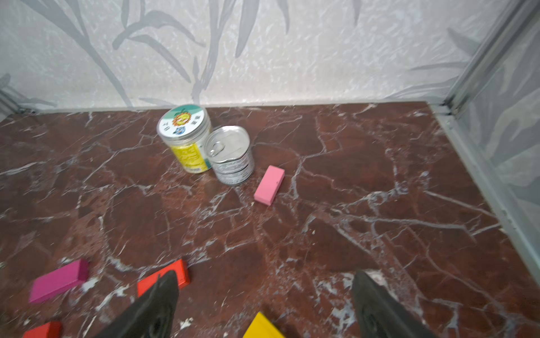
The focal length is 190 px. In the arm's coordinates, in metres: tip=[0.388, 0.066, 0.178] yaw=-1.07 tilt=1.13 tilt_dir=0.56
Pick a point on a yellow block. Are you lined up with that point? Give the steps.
Yellow block: at (265, 328)
Going straight down, the gripper lands at: (282, 308)
Gap right in the image ≈ -0.020 m
Gap up in the image ≈ -0.018 m
Image right, in the arm's axes = (cos(yaw), sin(yaw)) = (cos(-1.07), sin(-1.07)) = (0.480, -0.877)
Image up, in the arm's axes = (-sin(yaw), cos(yaw)) = (0.877, 0.480)
Move = gap right · image right + gap up · image up = -0.020 · (0.480, -0.877) + (-0.018) · (0.877, 0.480) = (-0.025, 0.009) m
New position = tip + move = (0.388, 0.066) + (-0.025, 0.009) = (0.363, 0.075) m
Length of the move = √((-0.025)² + 0.009²) = 0.027 m
Lined up (within 0.02 m)? 0.027 ≥ 0.02, so no
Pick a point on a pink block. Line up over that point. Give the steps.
Pink block: at (70, 276)
Going straight down, the gripper lands at: (282, 308)
Gap right in the image ≈ -0.291 m
Gap up in the image ≈ 0.031 m
Image right, in the arm's axes = (cos(yaw), sin(yaw)) = (cos(-1.07), sin(-1.07)) = (0.480, -0.877)
Image up, in the arm's axes = (-sin(yaw), cos(yaw)) = (0.877, 0.480)
Move = gap right · image right + gap up · image up = -0.291 · (0.480, -0.877) + 0.031 · (0.877, 0.480) = (-0.112, 0.270) m
New position = tip + move = (0.388, 0.066) + (-0.112, 0.270) = (0.276, 0.336) m
Length of the move = √((-0.112)² + 0.270²) = 0.292 m
Already lined up (within 0.02 m)? 0.292 ≥ 0.02, so no
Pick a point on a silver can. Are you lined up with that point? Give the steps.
Silver can: at (227, 143)
Going straight down, the gripper lands at: (282, 308)
Gap right in the image ≈ -0.075 m
Gap up in the image ≈ 0.200 m
Image right, in the arm's axes = (cos(yaw), sin(yaw)) = (cos(-1.07), sin(-1.07)) = (0.480, -0.877)
Image up, in the arm's axes = (-sin(yaw), cos(yaw)) = (0.877, 0.480)
Move = gap right · image right + gap up · image up = -0.075 · (0.480, -0.877) + 0.200 · (0.877, 0.480) = (0.139, 0.162) m
New position = tip + move = (0.388, 0.066) + (0.139, 0.162) = (0.527, 0.228) m
Length of the move = √(0.139² + 0.162²) = 0.213 m
Lined up (within 0.02 m)? 0.213 ≥ 0.02, so no
